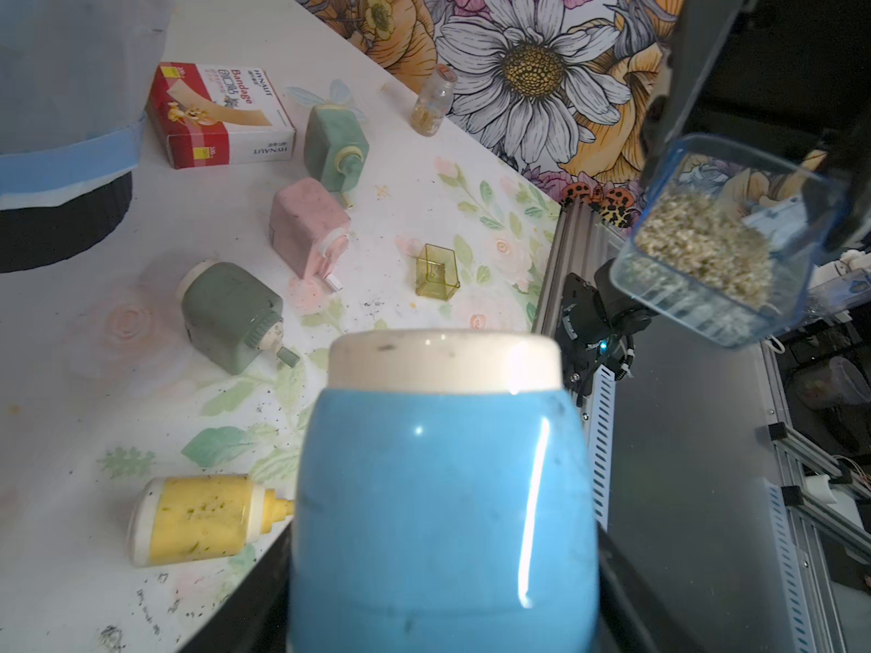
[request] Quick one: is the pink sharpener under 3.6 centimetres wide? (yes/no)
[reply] no
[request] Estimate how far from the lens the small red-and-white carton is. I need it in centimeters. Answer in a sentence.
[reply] It's roughly 41.8 centimetres from the lens.
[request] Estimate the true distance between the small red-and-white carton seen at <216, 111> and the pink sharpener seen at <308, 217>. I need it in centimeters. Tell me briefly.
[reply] Somewhere around 18.2 centimetres.
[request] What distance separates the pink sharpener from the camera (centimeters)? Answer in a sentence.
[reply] The depth is 36.7 centimetres.
